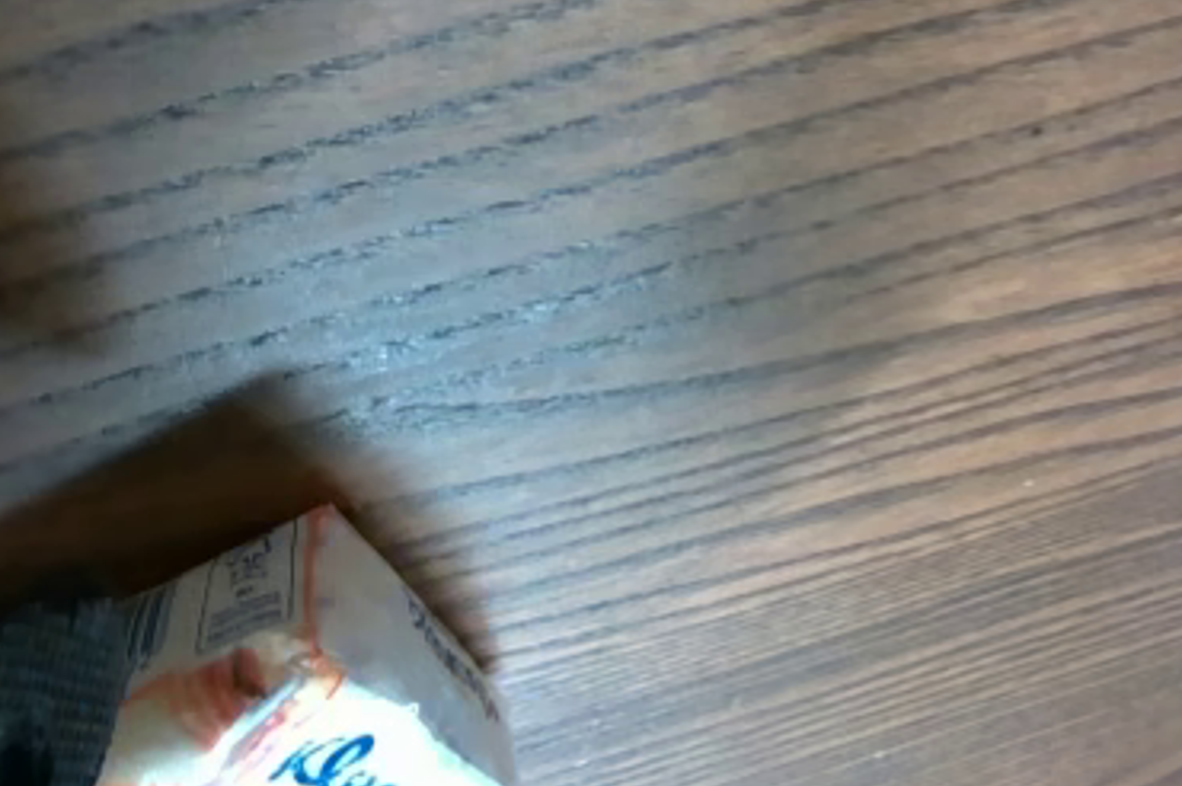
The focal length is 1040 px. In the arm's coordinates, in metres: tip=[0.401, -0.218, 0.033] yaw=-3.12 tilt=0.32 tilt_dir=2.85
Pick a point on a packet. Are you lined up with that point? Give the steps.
Packet: pixel (311, 710)
Going straight down, the gripper lands at: (542, 367)
Gap right in the image ≈ -0.031 m
Gap up in the image ≈ -0.020 m
Image right, in the arm's axes = (cos(yaw), sin(yaw)) = (cos(-3.12), sin(-3.12)) = (-1.000, -0.022)
Image up, in the arm's axes = (-sin(yaw), cos(yaw)) = (0.022, -1.000)
Move = gap right × image right + gap up × image up = -0.031 × (-1.000, -0.022) + (-0.020) × (0.022, -1.000) = (0.031, 0.021) m
Target = tip + move = (0.401, -0.218) + (0.031, 0.021) = (0.432, -0.197) m
Distance to move = √(0.031² + 0.021²) = 0.037 m
Lined up (within 0.02 m)? 0.037 ≥ 0.02, so no
